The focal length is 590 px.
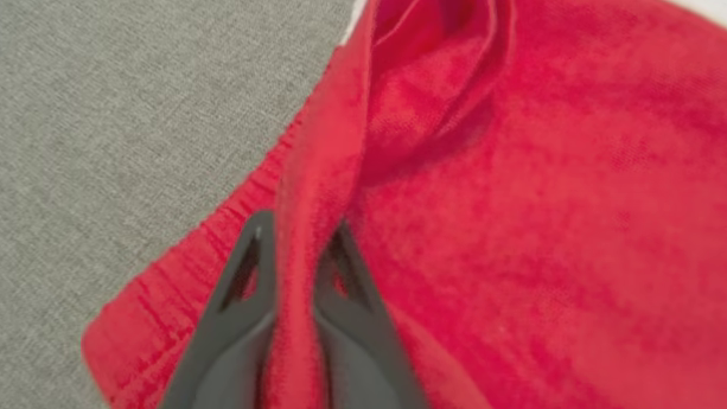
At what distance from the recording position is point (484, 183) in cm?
15.0

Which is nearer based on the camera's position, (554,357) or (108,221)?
(554,357)

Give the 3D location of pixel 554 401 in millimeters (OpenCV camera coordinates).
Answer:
(38, 40, 127)

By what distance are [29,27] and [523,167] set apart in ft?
0.553

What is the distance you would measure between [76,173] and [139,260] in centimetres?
3.6

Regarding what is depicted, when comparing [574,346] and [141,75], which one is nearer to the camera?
[574,346]

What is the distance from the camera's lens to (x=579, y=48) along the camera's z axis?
159 mm

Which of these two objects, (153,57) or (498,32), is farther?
(153,57)

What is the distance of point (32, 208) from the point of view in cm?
15.8

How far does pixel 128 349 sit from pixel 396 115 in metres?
0.087

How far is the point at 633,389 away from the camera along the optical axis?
0.126 m

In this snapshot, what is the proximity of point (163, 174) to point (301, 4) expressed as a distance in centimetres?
7.2

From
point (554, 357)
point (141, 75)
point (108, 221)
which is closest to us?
point (554, 357)

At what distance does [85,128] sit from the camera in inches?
6.61

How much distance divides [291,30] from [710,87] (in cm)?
11.3

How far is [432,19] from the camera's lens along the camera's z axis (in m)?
0.149

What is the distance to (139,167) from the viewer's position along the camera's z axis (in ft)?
0.527

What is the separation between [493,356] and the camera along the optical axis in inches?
5.18

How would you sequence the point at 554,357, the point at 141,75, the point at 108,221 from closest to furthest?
the point at 554,357 → the point at 108,221 → the point at 141,75

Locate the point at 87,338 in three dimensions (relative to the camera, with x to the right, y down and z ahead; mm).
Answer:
(-70, 34, 141)

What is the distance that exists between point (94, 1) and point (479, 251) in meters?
0.153

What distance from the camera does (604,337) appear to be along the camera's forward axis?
13.3 centimetres

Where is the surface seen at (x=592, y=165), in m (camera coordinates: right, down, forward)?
(0.055, -0.010, 0.151)
